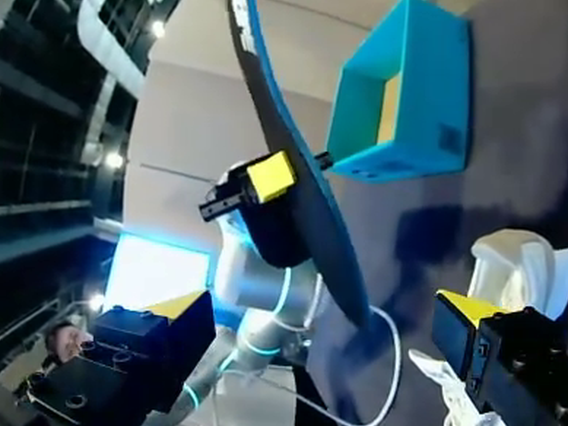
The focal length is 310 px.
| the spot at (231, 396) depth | 83.9 centimeters. |
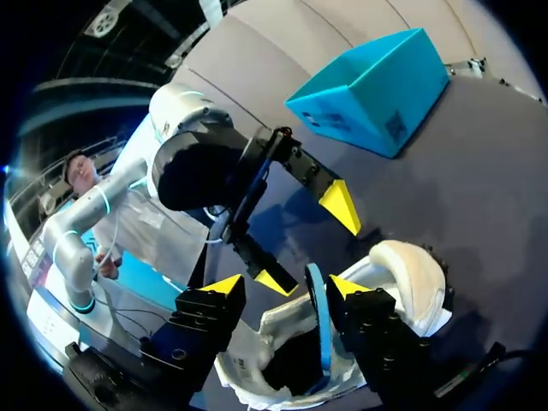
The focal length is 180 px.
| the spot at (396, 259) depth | 7.6 centimeters. |
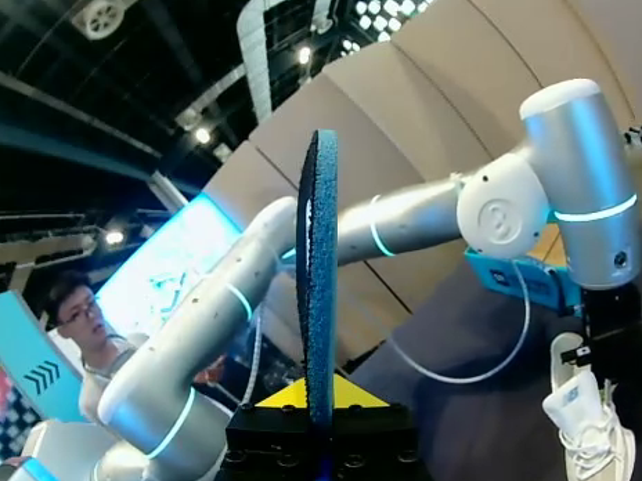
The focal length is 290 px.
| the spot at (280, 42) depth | 514.8 centimeters. |
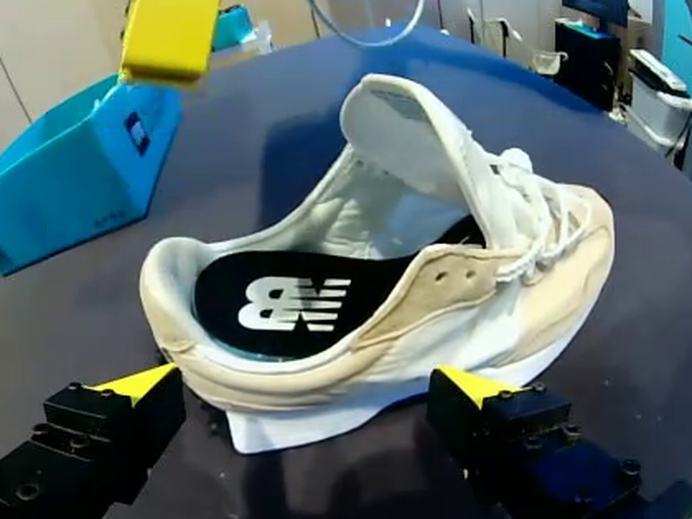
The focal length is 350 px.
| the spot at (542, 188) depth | 16.9 centimeters. |
